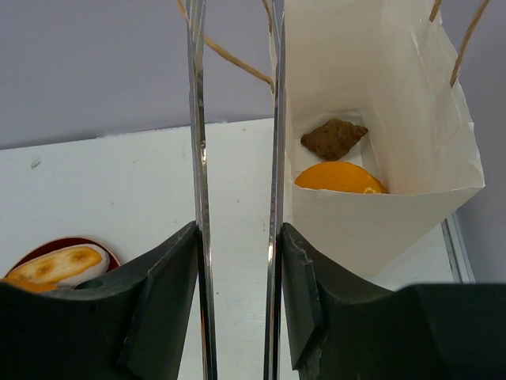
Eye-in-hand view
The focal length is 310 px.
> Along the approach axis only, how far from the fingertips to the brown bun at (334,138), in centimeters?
31.6
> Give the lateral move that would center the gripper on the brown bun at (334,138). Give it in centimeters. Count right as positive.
13.8
